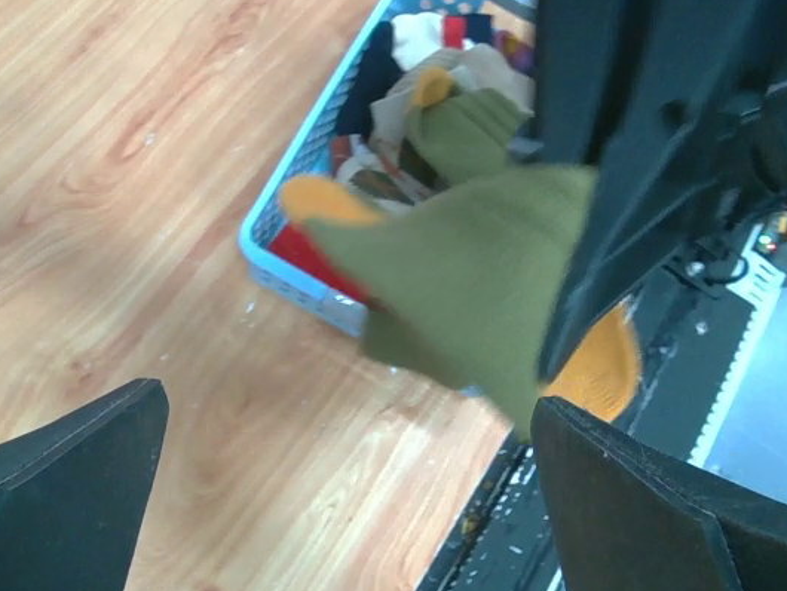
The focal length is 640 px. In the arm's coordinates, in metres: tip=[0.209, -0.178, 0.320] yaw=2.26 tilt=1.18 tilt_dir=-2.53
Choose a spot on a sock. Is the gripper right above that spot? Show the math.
Sock: at (377, 72)
Spot straight below the gripper: (270, 476)
Error right in the picture ≈ 0.060 m
Error up in the picture ≈ 0.288 m
Picture right, in the arm's axes = (cos(yaw), sin(yaw)) = (cos(2.26), sin(2.26)) = (-0.636, 0.772)
Picture up, in the arm's axes = (-sin(yaw), cos(yaw)) = (-0.772, -0.636)
Move = error right * picture right + error up * picture up = 0.060 * (-0.636, 0.772) + 0.288 * (-0.772, -0.636) = (-0.260, -0.137) m
Goal = tip + move = (0.209, -0.178) + (-0.260, -0.137) = (-0.051, -0.315) m
Distance to move = sqrt((-0.260)^2 + (-0.137)^2) = 0.294 m
Lined up (within 0.02 m)? 0.294 >= 0.02, so no
